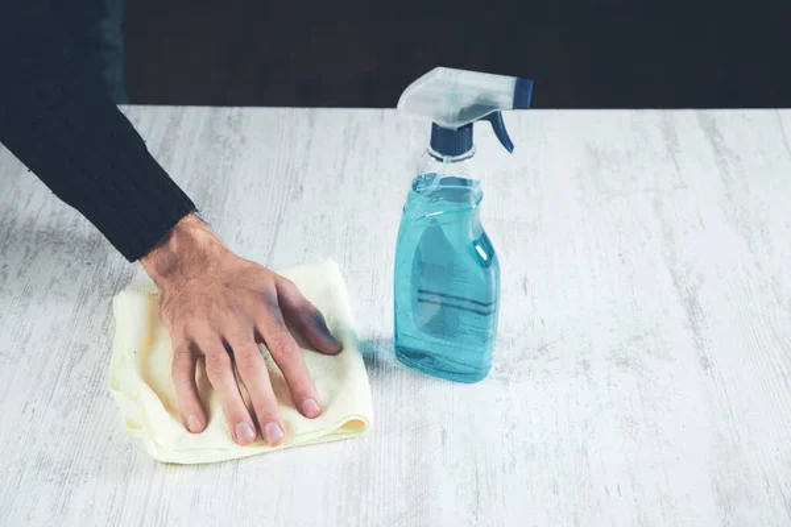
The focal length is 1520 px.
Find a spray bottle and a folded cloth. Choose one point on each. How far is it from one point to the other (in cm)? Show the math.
Spray bottle: at (450, 228), depth ≈ 121.4 cm
Folded cloth: at (215, 440), depth ≈ 120.9 cm
Difference in the image plane ≈ 25.3 cm
Depth difference = 121.4 - 120.9 = 0.5 cm
Distance = sqrt(difference in the image plane^2 + depth difference^2) = sqrt(25.3^2 + 0.5^2) = 25.3 cm
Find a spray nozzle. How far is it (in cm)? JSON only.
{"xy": [464, 106], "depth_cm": 114.4}
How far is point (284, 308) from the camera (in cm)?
130.9
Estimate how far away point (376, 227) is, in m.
1.458
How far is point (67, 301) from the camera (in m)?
1.368
